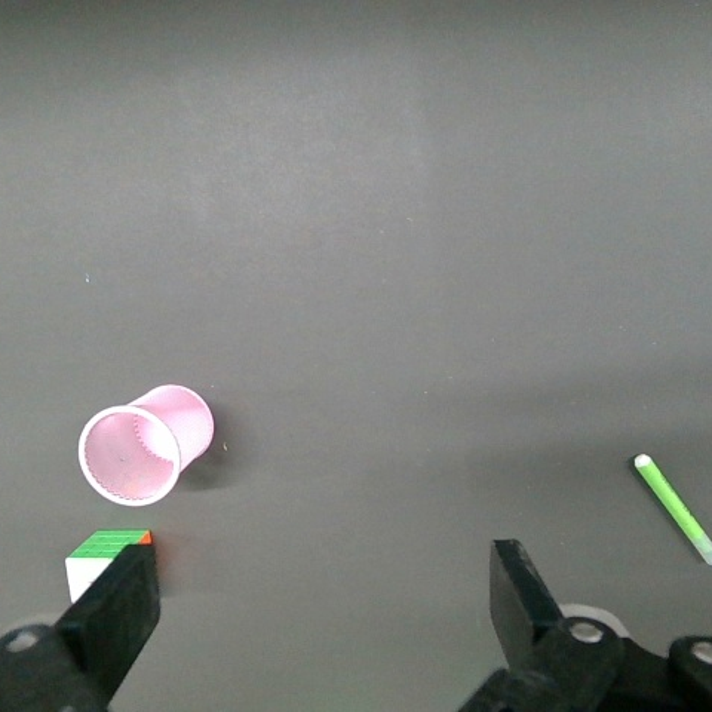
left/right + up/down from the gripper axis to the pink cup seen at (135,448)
8.1 inches to the left, then 2.1 inches down.

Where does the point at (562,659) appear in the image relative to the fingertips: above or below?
Below.

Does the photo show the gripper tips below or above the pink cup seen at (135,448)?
Below.

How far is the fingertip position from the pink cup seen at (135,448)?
Roughly 17.0 inches.

